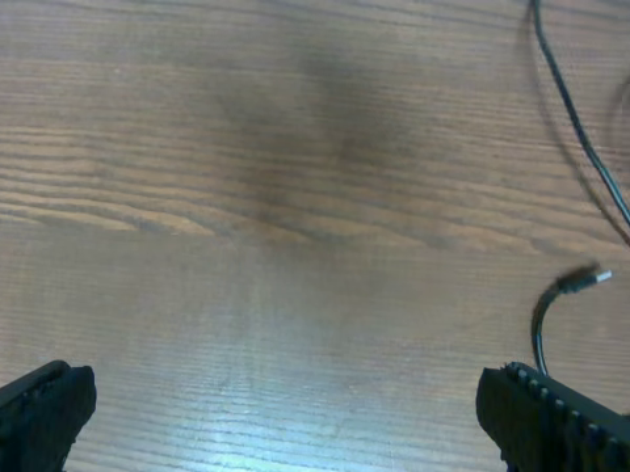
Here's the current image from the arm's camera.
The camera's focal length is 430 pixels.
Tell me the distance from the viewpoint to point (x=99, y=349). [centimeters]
about 30.2cm
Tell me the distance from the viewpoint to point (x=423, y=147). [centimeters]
about 34.5cm
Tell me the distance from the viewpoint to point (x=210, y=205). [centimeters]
about 32.7cm
